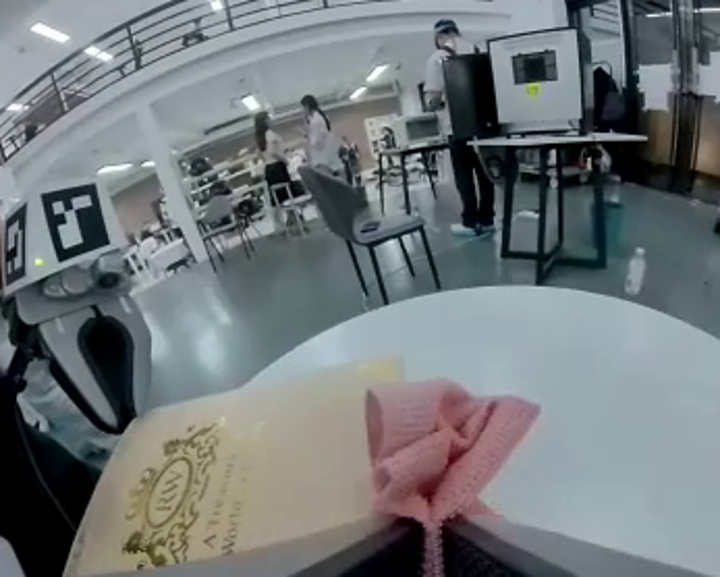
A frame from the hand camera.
<question>The pink cloth seen at <438, 438> nearer to the lens than the cream book seen at <206, 486>? Reply YES or NO.</question>
<answer>YES</answer>
<question>distance from the point at <665, 289> to the cream book seen at <206, 486> in cm? No need to be exact. Leave out the unit.</question>
<answer>206</answer>
<question>Seen from the camera, which is farther off, the point at <665, 289> or the point at <320, 551>?</question>
<answer>point at <665, 289></answer>
<question>Taking depth into account, what's the distance between the pink cloth seen at <438, 438> and the point at <592, 272> in cm? No need to be exact. Leave out the unit.</question>
<answer>199</answer>
<question>distance from camera to the point at <183, 339> in cm? No need to be exact. Leave out the unit.</question>
<answer>241</answer>
<question>How far away from the viewer does the point at <592, 272> sit in cm? No need to be exact. Leave out the unit.</question>
<answer>155</answer>
<question>what depth is the point at <681, 140> at
(in cm) No need to be exact. Leave out the unit.</question>
<answer>240</answer>
